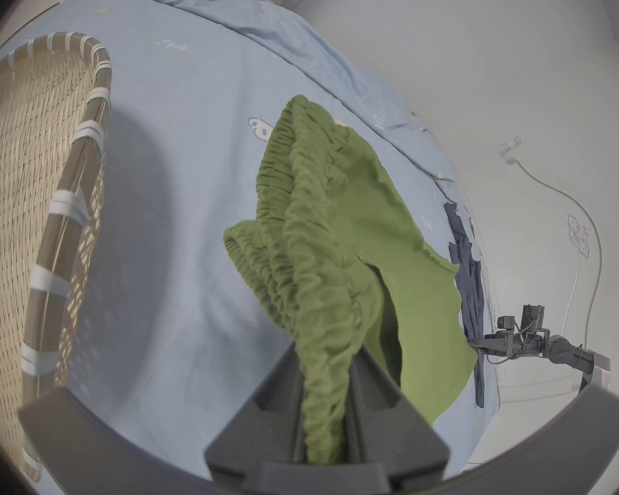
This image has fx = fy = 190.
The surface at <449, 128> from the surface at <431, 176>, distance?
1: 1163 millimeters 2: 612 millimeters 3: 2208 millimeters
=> 1
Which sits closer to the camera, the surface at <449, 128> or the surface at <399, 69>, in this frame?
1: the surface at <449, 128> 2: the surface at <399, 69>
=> 2
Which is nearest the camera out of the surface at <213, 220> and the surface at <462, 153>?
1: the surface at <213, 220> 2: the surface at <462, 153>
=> 1
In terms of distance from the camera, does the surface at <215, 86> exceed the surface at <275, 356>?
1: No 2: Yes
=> 2
